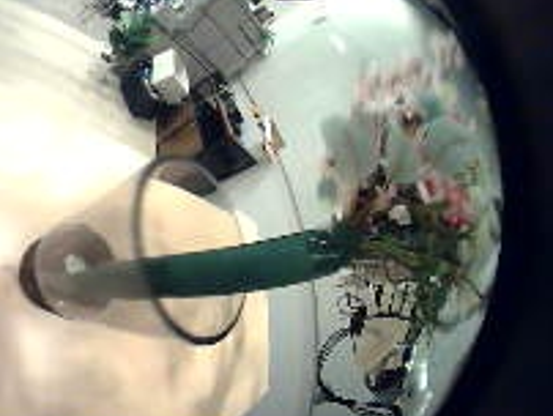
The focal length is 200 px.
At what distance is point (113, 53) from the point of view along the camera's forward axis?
3.593 feet

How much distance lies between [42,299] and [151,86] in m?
1.82

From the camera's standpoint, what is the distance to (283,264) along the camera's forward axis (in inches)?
3.71

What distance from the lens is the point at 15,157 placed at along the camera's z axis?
0.376ft

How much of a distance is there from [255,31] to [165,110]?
3.925 ft

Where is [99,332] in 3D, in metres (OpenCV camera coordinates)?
(-0.225, 0.201, 0.198)

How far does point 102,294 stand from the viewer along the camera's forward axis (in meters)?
0.06

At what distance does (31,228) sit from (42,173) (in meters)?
0.10

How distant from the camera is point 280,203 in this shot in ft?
5.03

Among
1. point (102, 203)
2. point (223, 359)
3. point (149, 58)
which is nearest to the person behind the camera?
point (102, 203)

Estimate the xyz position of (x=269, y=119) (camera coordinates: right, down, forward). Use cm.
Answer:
(-0.4, -64.2, 156.7)

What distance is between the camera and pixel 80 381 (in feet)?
0.47

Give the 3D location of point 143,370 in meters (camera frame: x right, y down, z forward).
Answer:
(-0.178, 0.297, 0.256)

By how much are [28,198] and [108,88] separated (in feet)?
5.81

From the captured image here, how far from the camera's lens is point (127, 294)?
5.7cm

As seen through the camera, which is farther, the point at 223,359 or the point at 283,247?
the point at 223,359

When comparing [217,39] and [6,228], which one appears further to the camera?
[217,39]

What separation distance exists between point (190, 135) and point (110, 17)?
2.49 m

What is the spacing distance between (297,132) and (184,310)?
5.473 ft

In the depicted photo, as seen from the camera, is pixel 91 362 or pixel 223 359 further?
pixel 223 359

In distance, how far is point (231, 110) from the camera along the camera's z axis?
5.020ft

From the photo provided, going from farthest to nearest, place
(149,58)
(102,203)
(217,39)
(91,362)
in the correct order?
(217,39)
(149,58)
(91,362)
(102,203)

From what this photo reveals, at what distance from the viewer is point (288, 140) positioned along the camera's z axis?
65.37 inches
